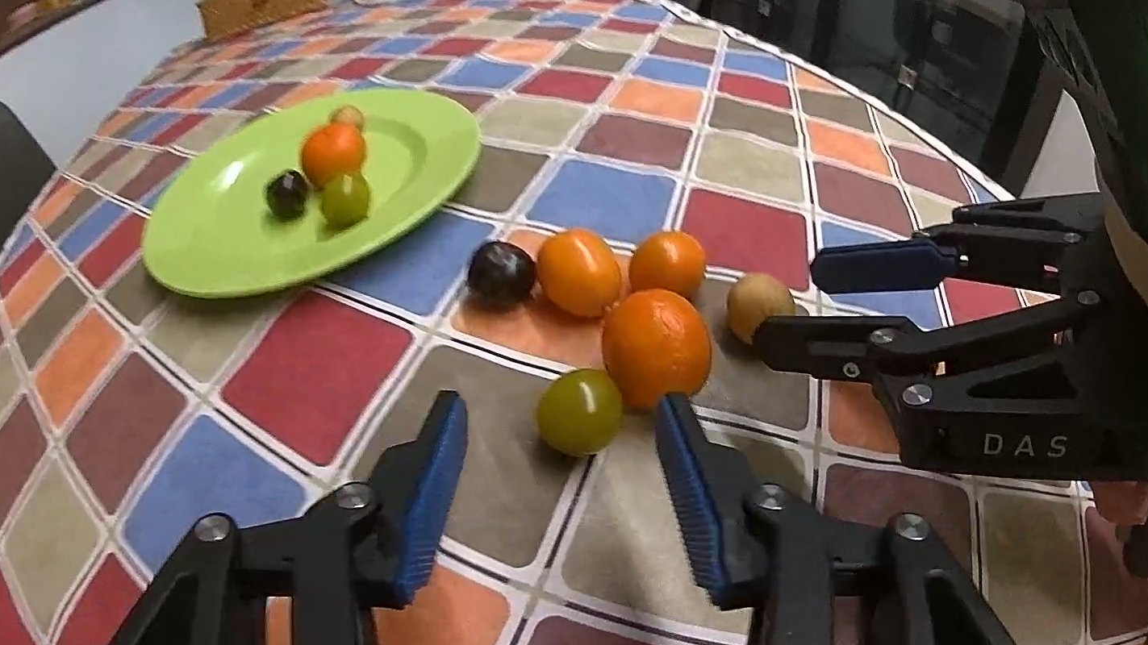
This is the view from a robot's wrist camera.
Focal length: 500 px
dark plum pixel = column 500, row 274
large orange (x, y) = column 656, row 348
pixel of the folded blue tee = no folded blue tee in view
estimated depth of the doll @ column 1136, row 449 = not found
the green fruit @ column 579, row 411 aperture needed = 0.028 m
